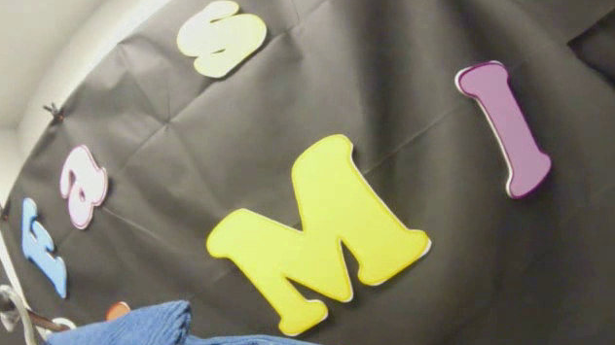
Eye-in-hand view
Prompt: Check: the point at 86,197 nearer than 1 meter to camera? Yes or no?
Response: Yes.

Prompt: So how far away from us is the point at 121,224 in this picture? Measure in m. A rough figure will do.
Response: About 0.63 meters.

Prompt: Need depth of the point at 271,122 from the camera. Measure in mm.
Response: About 595 millimeters.

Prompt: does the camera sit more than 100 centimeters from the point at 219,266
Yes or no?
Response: No.

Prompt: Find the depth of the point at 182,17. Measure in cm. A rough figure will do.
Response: About 70 centimeters.

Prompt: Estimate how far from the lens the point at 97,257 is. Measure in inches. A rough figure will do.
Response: About 25 inches.

